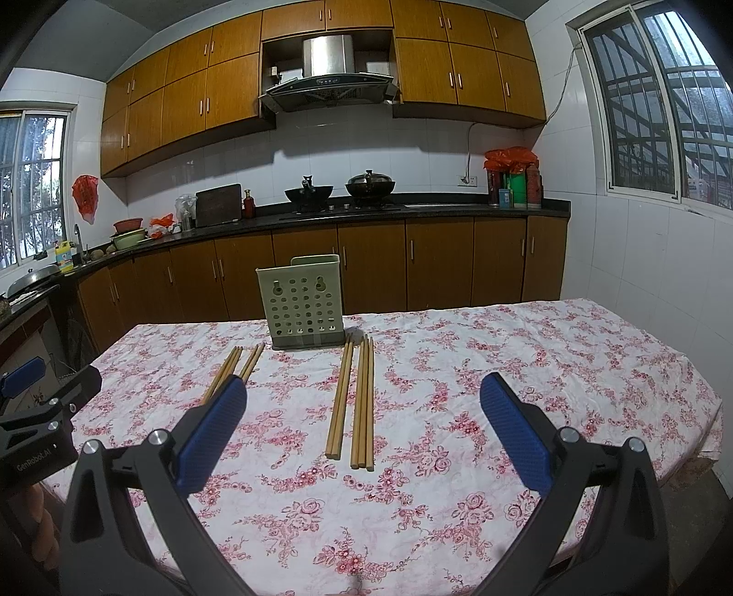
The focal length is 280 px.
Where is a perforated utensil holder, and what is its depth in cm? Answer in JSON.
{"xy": [301, 295], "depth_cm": 44.2}
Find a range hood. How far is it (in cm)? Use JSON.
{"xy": [332, 81], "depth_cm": 133.7}
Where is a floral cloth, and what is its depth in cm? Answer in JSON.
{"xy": [301, 522], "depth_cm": 18.3}
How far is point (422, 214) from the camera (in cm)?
152.2
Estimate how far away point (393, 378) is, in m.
0.383
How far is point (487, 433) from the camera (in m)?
0.265
